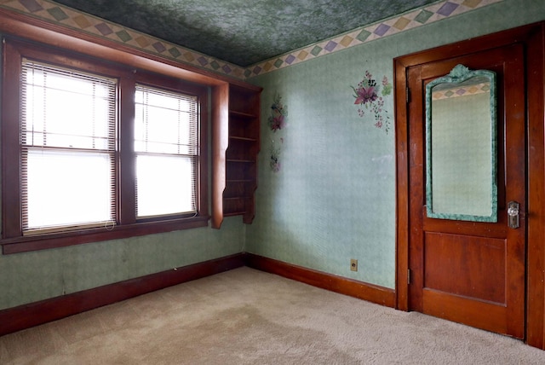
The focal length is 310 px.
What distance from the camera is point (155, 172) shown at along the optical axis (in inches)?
130

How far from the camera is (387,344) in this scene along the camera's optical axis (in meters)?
2.18

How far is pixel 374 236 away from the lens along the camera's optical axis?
2.96m

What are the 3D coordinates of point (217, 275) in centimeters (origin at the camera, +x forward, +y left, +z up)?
(376, 68, -114)

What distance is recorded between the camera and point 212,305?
9.33ft

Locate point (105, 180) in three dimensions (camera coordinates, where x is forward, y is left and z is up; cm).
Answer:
(293, 160, 2)

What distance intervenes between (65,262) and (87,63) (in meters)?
1.76

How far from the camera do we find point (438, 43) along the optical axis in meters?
2.57

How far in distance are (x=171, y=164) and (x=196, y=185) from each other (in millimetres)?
407

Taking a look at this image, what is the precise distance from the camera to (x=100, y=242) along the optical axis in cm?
288

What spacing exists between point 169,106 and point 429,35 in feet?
8.70

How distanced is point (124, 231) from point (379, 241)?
8.16 feet

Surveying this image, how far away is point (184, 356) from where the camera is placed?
6.65ft

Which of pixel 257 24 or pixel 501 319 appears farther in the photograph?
pixel 257 24

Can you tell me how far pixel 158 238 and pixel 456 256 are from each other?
9.40ft

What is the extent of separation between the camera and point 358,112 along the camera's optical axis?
9.99 ft

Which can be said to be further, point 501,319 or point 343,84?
point 343,84

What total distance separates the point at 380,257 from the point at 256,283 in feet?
4.53

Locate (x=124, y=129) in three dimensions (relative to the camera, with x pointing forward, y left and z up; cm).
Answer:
(301, 145, 52)

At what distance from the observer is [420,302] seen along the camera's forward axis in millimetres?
2699

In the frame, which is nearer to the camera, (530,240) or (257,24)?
(530,240)
